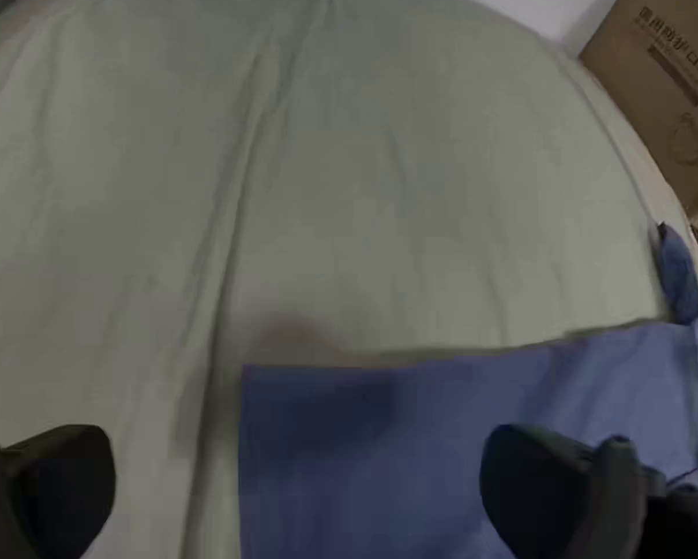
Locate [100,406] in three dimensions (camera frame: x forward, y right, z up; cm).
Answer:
(9.0, -8.9, -4.8)

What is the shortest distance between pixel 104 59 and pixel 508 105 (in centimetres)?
33.8

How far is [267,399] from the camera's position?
4.32 inches

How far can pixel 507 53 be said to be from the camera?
0.329 metres

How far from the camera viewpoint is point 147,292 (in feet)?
0.367

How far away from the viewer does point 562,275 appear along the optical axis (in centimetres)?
18.0

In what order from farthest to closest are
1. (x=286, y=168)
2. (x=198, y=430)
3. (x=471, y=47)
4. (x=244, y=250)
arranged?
(x=471, y=47) > (x=286, y=168) > (x=244, y=250) > (x=198, y=430)

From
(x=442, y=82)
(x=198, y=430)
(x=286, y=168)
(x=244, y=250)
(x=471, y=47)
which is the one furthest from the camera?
(x=471, y=47)

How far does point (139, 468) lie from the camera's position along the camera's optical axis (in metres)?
0.086

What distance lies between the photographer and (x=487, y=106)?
237 millimetres

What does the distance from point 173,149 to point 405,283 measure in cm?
13.2

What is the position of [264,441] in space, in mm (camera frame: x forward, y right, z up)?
(104, -28, -57)

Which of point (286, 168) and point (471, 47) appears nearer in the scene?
point (286, 168)

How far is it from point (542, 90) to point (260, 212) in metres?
0.373

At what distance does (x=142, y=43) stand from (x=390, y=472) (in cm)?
31.5

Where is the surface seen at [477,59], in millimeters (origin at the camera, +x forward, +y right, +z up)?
(284, 145, 229)

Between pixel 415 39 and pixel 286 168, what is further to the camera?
pixel 415 39

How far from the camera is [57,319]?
0.313 feet

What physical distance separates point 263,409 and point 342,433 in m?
0.030

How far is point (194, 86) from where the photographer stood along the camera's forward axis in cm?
16.4

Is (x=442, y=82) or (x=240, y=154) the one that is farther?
(x=442, y=82)

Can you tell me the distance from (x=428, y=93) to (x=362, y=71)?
2.05 inches

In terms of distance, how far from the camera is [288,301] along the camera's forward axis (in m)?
0.127
